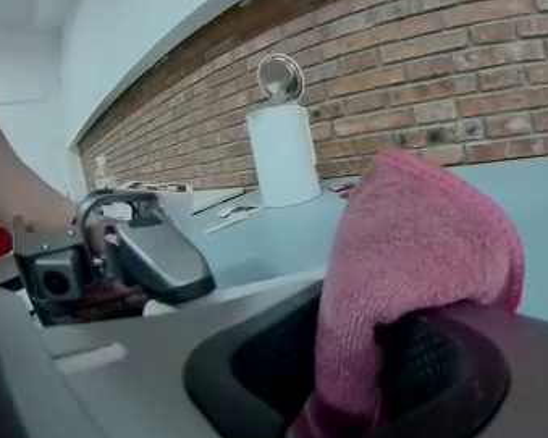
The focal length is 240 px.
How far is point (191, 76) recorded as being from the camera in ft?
3.25

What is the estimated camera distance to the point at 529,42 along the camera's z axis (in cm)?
24.4

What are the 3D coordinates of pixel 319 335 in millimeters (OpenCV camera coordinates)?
(15, 45, 92)

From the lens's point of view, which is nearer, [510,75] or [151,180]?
[510,75]

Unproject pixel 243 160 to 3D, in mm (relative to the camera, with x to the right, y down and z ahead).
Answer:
(-121, -215, 932)

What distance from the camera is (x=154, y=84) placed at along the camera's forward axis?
1215mm

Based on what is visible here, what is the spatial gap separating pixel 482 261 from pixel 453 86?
570 mm

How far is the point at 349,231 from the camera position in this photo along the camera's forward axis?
0.10 m

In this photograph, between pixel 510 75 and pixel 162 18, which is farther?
pixel 162 18

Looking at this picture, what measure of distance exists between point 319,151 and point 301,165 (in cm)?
21.7

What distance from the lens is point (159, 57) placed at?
1.03 meters

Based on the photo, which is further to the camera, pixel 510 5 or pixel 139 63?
pixel 139 63

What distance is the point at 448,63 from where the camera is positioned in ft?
1.27

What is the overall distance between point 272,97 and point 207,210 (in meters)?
0.34

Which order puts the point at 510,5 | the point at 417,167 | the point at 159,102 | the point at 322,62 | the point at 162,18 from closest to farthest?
1. the point at 417,167
2. the point at 510,5
3. the point at 322,62
4. the point at 162,18
5. the point at 159,102

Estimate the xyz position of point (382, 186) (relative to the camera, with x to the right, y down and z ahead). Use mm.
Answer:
(44, -12, 94)

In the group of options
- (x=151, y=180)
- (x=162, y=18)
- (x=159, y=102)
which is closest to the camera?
(x=162, y=18)

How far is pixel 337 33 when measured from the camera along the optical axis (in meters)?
0.53

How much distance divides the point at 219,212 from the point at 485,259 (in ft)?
1.93

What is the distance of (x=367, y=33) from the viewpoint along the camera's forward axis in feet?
1.58

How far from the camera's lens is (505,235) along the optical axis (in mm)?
67

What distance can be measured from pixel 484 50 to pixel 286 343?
0.65 metres

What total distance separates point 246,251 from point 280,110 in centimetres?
29.6
